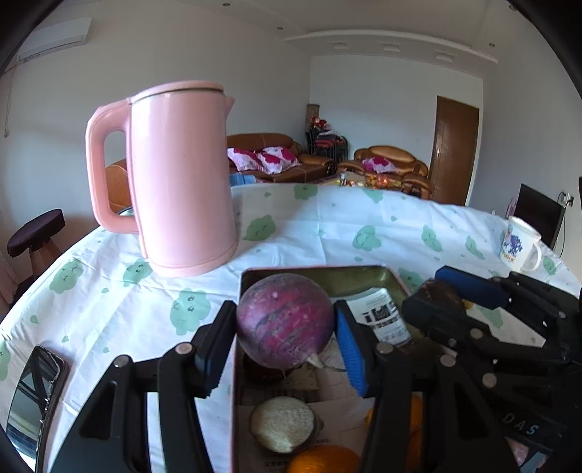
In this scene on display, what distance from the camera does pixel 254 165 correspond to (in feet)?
7.509

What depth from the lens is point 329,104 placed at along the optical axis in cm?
377.2

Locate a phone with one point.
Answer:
[33, 400]

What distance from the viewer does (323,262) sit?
0.960 ft

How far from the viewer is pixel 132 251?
0.945ft

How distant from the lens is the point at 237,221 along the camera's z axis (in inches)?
14.52

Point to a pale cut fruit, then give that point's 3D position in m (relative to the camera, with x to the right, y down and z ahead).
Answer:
(283, 424), at (-0.001, 0.090, 0.088)

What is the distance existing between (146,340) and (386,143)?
445.6 centimetres

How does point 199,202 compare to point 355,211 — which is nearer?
point 199,202

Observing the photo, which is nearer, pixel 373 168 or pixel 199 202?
pixel 199 202

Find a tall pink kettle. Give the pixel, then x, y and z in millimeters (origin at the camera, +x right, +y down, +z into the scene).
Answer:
[182, 175], at (-110, -79, 213)

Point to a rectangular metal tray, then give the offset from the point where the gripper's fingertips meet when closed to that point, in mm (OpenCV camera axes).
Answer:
(327, 278), offset (44, -5, 89)

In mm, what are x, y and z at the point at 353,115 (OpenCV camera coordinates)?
(1345, -2605, 3620)

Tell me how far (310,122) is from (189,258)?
455.8 centimetres

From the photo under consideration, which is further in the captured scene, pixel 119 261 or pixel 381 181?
pixel 381 181

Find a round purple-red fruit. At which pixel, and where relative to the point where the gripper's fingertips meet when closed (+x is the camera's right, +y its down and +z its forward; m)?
(286, 318), offset (0.001, -0.005, -0.038)

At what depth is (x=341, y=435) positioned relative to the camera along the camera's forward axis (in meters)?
0.109

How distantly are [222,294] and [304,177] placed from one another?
268.8 cm

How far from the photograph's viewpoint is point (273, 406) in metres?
0.099

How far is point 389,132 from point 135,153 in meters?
4.379

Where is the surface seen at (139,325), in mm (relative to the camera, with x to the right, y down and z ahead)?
(-148, 78, 182)

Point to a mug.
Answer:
(518,244)

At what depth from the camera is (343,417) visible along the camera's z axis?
12.2 centimetres
